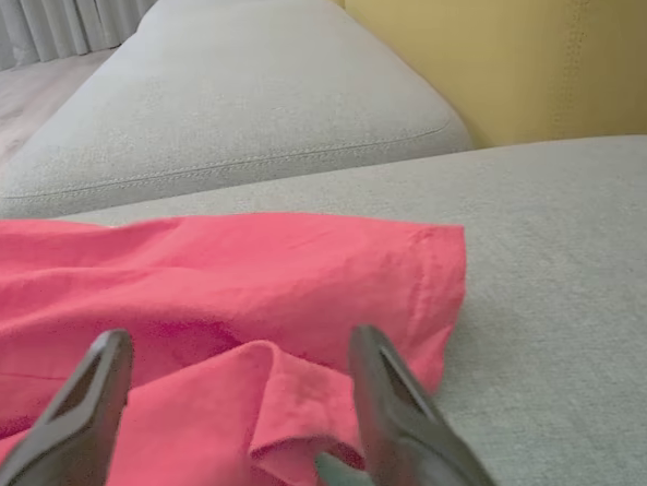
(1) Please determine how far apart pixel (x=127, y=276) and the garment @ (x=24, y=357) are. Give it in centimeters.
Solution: The actual distance between pixel (x=127, y=276) and the garment @ (x=24, y=357) is close to 5.6 centimeters.
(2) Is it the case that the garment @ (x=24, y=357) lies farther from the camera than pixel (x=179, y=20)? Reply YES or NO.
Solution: NO
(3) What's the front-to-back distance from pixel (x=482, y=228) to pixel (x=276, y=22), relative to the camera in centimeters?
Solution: Taking pixel (x=482, y=228) as the reference, pixel (x=276, y=22) is farther away by 75.8 centimeters.
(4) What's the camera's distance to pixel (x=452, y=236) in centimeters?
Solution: Relative to the camera, pixel (x=452, y=236) sits at a depth of 23.1 centimeters.
